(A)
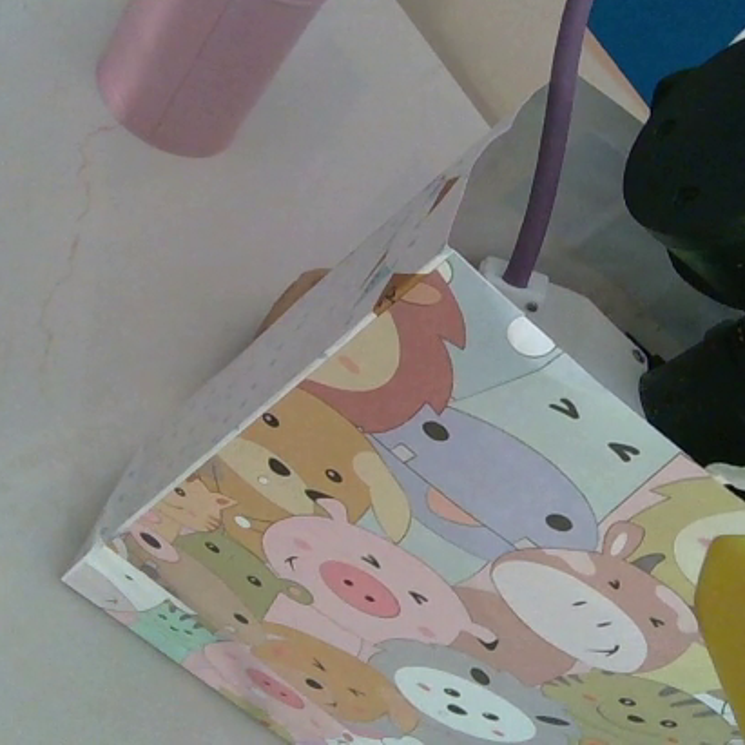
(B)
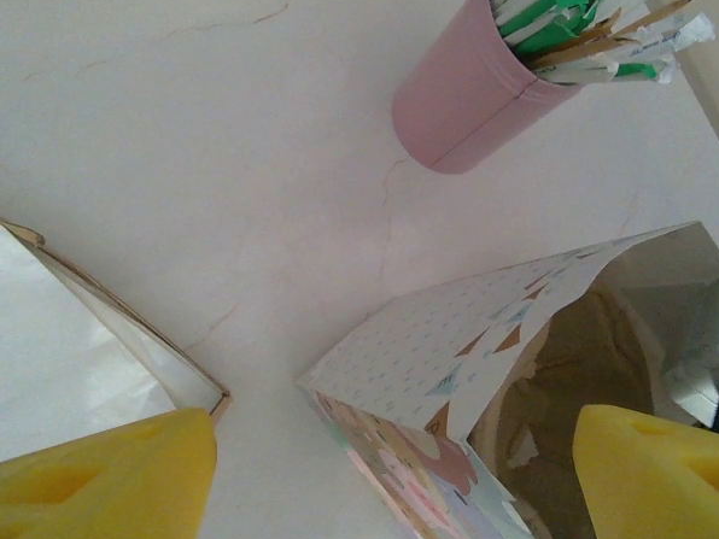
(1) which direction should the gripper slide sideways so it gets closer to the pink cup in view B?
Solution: Right
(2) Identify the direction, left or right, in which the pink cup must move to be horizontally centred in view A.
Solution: Right
